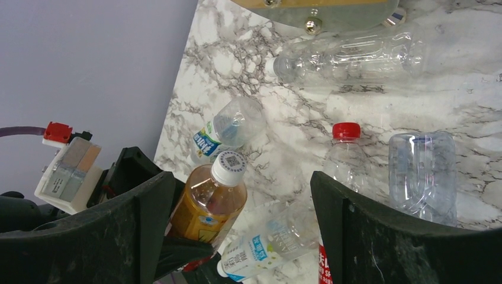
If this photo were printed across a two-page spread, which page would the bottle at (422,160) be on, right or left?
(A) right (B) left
(A)

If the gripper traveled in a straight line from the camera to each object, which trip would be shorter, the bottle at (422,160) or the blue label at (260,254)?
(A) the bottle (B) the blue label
(A)

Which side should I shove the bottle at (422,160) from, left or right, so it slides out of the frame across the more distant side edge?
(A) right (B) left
(A)

